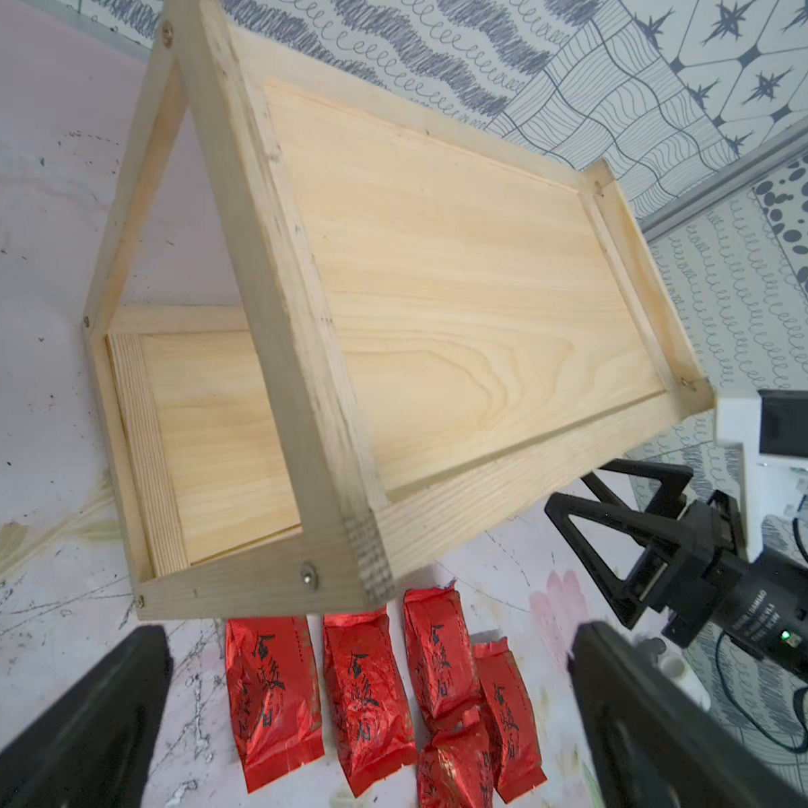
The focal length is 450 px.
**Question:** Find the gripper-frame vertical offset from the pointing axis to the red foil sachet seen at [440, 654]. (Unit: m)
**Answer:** down 0.245

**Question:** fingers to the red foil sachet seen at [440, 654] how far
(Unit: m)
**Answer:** 0.303

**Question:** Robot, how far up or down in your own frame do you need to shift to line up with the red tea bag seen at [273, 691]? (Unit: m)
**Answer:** down 0.185

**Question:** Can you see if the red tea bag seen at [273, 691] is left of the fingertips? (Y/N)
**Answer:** Y

